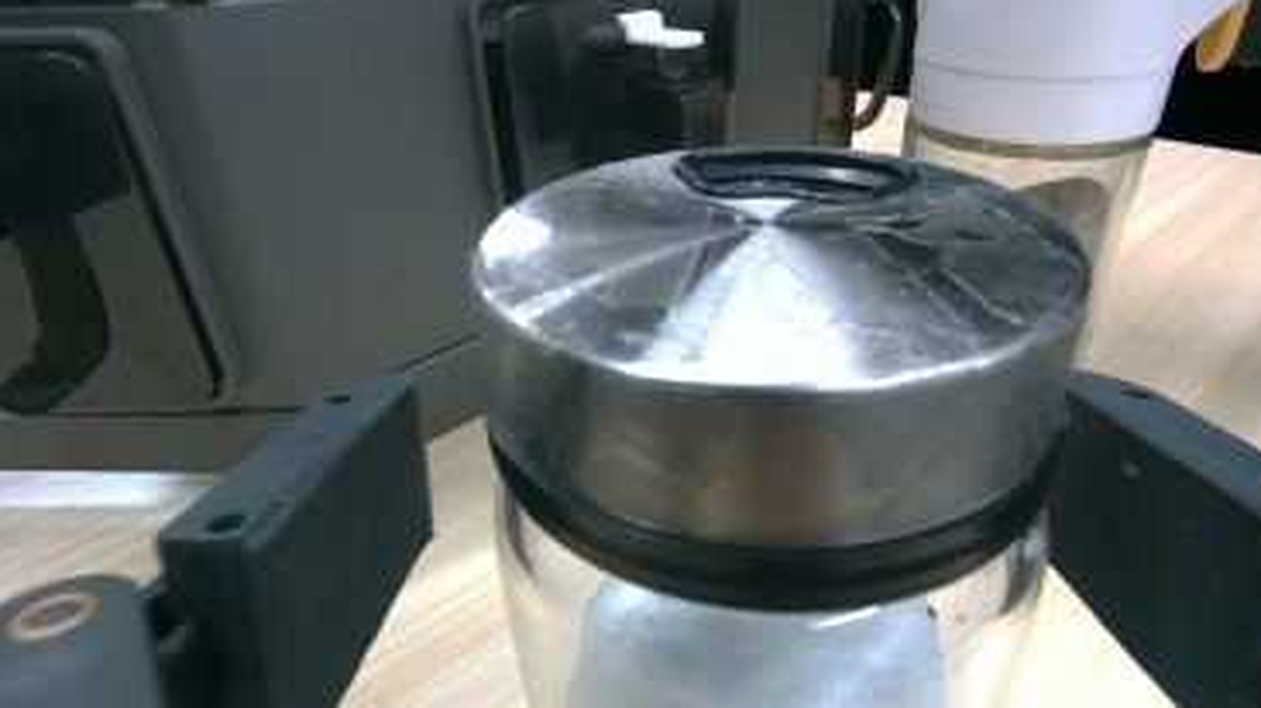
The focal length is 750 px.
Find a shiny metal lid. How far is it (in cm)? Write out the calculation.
Location: (781, 324)
Opposite edges: (486, 348), (1073, 348)
Apparent span = 1073 - 486 = 587 px
Physical span ≈ 4.8 cm
Depth = focal length · physical span / apparent span = 750 · 4.8 / 587 = 6.1 cm
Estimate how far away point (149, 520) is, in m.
0.206
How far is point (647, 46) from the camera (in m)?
0.191
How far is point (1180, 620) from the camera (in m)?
0.071
